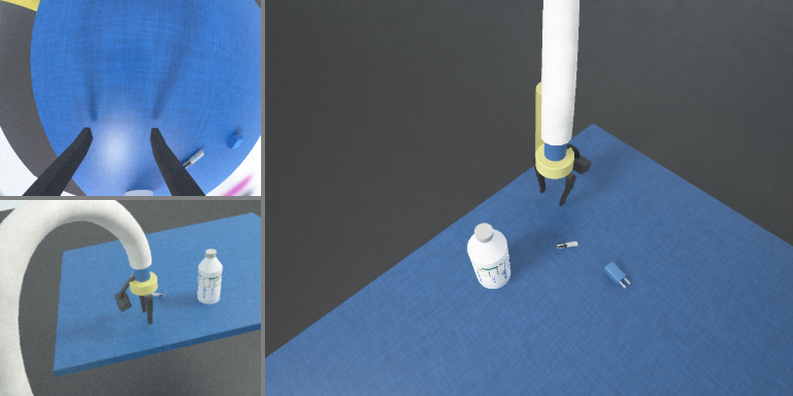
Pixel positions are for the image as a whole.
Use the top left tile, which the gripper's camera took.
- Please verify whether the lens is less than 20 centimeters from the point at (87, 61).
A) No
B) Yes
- B
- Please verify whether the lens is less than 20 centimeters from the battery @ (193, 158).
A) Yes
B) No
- A
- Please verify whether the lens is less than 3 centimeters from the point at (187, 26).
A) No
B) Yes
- A
